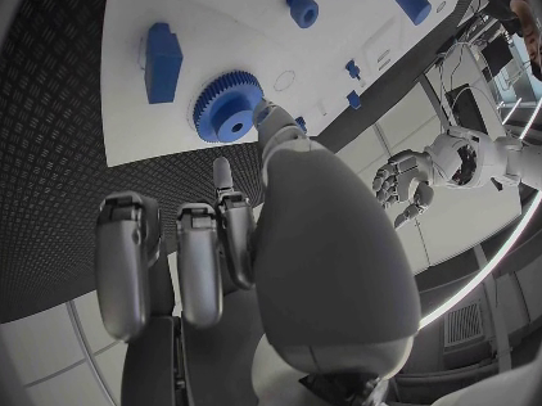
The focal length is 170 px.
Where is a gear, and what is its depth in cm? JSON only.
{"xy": [229, 107], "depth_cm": 11.7}
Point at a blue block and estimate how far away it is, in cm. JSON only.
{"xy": [162, 63], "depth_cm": 5.3}
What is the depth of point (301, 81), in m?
0.17
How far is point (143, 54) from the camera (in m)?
0.06
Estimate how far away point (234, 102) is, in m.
0.12
